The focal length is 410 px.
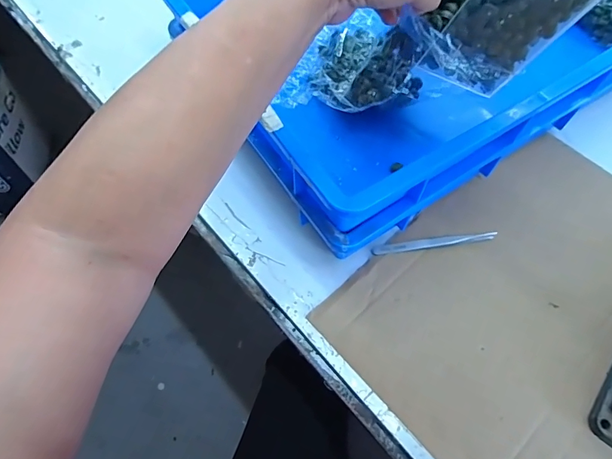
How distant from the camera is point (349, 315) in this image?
40.9 centimetres

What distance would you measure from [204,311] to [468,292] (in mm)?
881

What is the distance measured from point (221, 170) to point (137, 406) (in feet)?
3.38

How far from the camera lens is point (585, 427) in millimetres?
362

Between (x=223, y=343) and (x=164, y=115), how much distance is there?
1031mm

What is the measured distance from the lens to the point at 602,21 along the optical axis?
472 millimetres

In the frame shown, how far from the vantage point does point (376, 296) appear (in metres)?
0.42

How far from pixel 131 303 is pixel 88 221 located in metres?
0.06

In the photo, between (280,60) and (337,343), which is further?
(337,343)

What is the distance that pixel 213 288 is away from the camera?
1.16 metres

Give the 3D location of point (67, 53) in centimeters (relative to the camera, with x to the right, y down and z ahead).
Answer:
(-33.1, -24.4, 57.1)

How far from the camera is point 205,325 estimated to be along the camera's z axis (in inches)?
45.60

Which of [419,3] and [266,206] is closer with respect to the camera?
[419,3]

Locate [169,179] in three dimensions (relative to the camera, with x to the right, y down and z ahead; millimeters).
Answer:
(-77, -28, 232)

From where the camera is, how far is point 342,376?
389 millimetres

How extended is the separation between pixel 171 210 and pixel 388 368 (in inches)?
10.09

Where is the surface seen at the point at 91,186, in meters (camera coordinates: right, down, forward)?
(-0.109, -0.022, 0.209)

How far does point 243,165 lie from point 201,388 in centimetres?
85.9

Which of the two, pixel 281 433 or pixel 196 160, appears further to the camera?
pixel 281 433

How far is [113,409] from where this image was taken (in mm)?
1056

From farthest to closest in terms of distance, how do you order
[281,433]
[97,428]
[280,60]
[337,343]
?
[97,428] → [281,433] → [337,343] → [280,60]

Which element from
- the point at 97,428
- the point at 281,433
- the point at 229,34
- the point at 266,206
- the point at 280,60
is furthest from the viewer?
the point at 97,428

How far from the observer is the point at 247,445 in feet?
1.79
